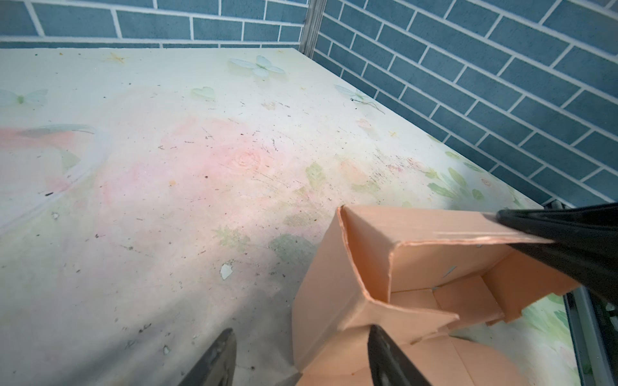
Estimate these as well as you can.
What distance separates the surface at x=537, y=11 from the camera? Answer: 39.3 centimetres
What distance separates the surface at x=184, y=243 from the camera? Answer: 18.6 centimetres
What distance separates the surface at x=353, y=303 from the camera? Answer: 8.6 centimetres
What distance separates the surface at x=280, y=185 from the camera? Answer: 26.2 centimetres
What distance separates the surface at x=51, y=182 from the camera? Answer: 18.7 centimetres
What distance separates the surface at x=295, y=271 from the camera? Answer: 19.9 centimetres
